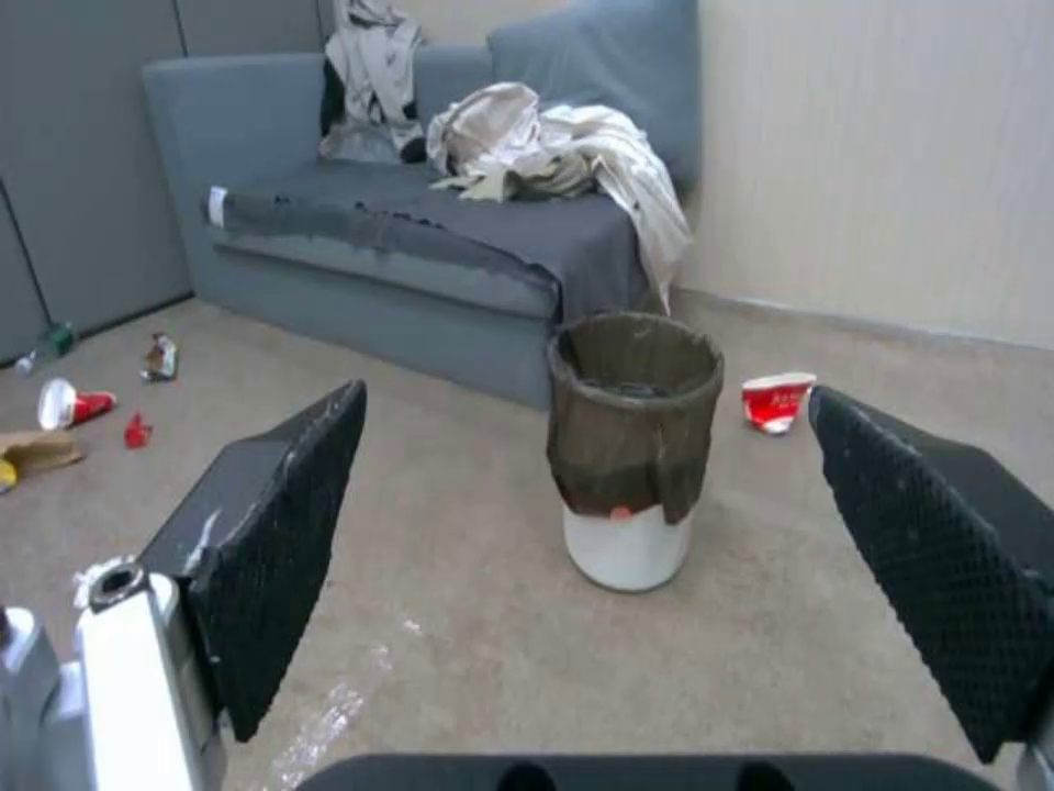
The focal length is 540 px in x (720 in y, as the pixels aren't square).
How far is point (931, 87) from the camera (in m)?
1.302
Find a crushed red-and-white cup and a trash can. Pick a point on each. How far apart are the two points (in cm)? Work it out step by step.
Crushed red-and-white cup: pixel (774, 399), depth ≈ 109.8 cm
Trash can: pixel (638, 377), depth ≈ 89.6 cm
Offset in the image plane ≈ 32.1 cm
Depth offset = 109.8 − 89.6 = 20.2 cm
Distance = √(offset in the image plane² + depth offset²) = √(32.1² + 20.2²) = 37.9 cm
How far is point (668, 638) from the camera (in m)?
0.728
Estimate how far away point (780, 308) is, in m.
1.601
